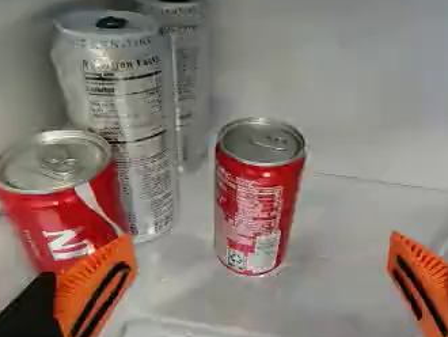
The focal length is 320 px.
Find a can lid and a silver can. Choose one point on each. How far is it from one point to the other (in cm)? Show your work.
Can lid: at (255, 140), depth ≈ 19.8 cm
Silver can: at (110, 56), depth ≈ 17.1 cm
Offset across the image ≈ 8.7 cm
Depth offset = 19.8 - 17.1 = 2.7 cm
Distance = sqrt(offset across the image^2 + depth offset^2) = sqrt(8.7^2 + 2.7^2) = 9.1 cm
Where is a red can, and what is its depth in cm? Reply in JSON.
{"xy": [56, 178], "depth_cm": 16.1}
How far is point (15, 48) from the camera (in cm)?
17.4
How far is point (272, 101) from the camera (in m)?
0.33
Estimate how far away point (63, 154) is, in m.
0.17
